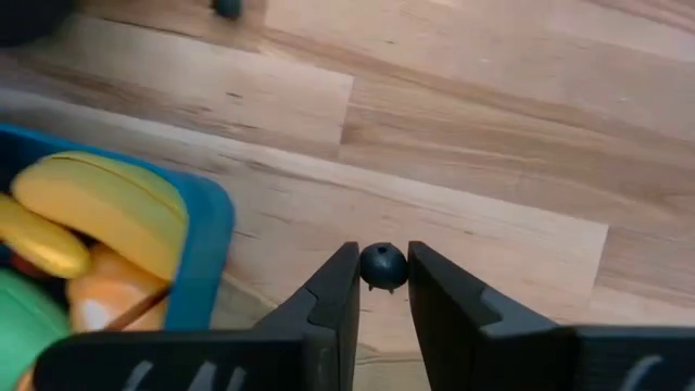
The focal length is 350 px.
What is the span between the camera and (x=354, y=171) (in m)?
0.179

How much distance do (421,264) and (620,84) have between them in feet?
0.542

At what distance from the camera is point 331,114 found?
0.582 feet

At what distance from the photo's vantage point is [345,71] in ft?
0.581

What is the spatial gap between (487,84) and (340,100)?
2.93 inches

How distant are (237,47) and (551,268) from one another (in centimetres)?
19.6

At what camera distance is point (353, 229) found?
0.180m

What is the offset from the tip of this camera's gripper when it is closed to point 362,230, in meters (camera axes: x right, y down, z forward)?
(-0.007, -0.001, 0.071)

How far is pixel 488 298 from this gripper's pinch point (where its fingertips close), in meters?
0.043

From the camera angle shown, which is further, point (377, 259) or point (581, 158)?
point (581, 158)

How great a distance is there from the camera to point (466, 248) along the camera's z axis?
0.180 m

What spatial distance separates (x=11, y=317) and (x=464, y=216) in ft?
0.668

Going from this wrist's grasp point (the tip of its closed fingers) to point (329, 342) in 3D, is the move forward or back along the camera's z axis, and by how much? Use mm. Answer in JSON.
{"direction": "back", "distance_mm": 57}

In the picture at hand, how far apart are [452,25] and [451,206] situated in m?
0.091

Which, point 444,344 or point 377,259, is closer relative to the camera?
point 444,344

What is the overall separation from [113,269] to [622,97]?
254 mm

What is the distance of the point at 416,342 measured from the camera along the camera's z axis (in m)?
0.182

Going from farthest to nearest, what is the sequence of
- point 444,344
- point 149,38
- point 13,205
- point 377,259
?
point 149,38 > point 13,205 > point 377,259 > point 444,344

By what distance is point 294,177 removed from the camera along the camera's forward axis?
179mm

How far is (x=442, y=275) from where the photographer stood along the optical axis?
0.261 feet

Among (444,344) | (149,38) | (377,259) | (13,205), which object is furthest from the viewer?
(149,38)

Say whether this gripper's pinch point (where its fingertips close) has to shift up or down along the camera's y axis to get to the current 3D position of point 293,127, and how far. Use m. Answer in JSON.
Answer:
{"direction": "up", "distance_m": 0.053}

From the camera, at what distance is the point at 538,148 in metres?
0.178

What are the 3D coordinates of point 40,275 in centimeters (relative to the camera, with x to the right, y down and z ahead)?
(-14.3, 3.6, 15.8)

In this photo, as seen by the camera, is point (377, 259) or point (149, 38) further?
point (149, 38)

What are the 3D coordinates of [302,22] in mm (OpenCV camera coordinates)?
(-26, -88, 176)

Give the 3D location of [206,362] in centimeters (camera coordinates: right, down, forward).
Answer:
(-1.5, 1.7, 3.6)
